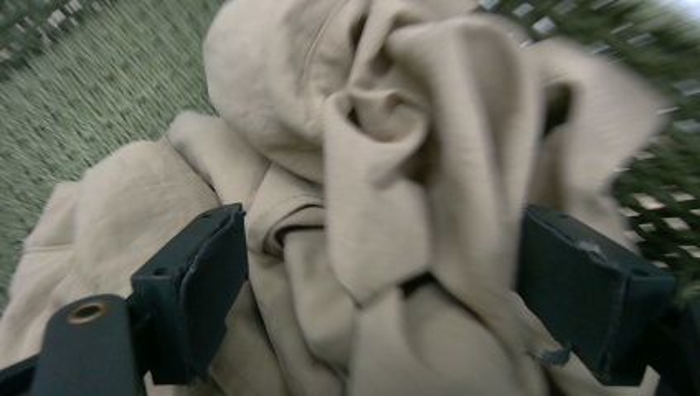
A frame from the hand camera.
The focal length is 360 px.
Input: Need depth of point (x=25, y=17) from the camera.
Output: 26.7 cm
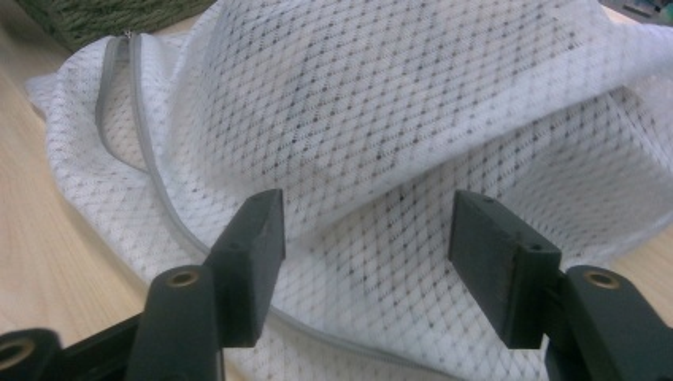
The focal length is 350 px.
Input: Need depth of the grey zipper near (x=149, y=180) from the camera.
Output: 18.1 cm
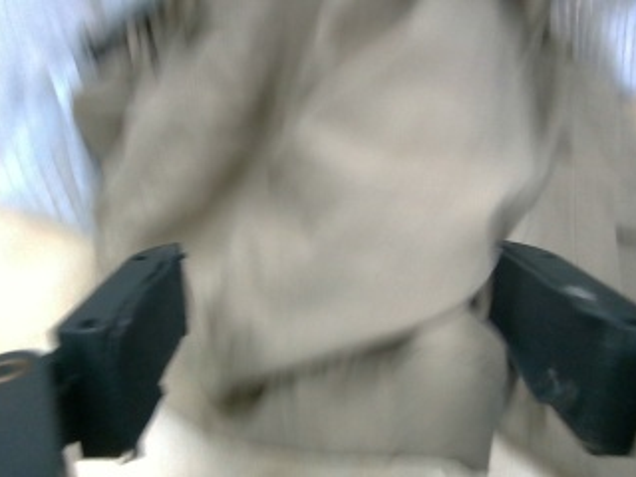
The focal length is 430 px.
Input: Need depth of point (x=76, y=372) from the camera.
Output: 6.2 cm
